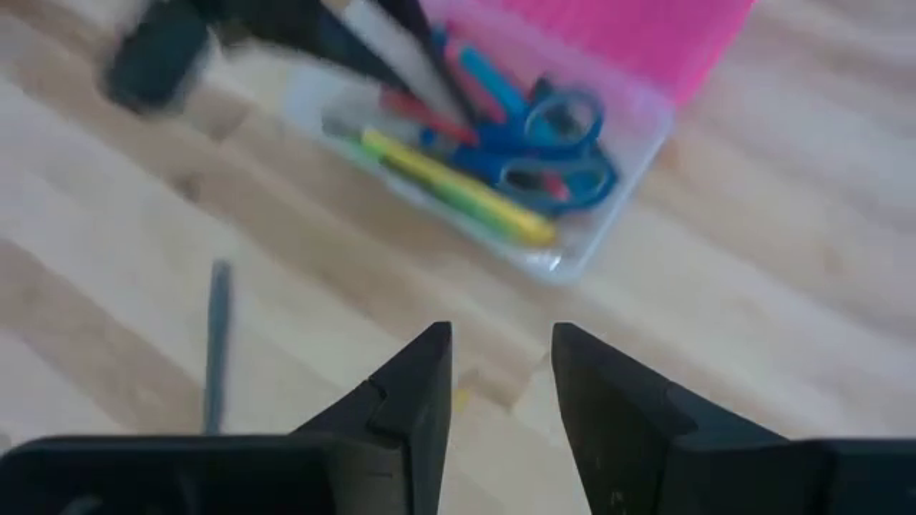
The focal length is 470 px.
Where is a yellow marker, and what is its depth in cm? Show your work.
Location: (481, 202)
Endpoints: (361, 136), (553, 242)
Span in pixels = sqrt((553 - 361)^2 + (242 - 136)^2) = 219 px
Real span: about 13.9 cm
Distance from the camera = focal length * real span / span in pixels = 470 * 13.9 / 219 = 29.8 cm
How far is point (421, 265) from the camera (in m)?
0.297
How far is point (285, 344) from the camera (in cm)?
28.9
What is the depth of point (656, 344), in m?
0.276
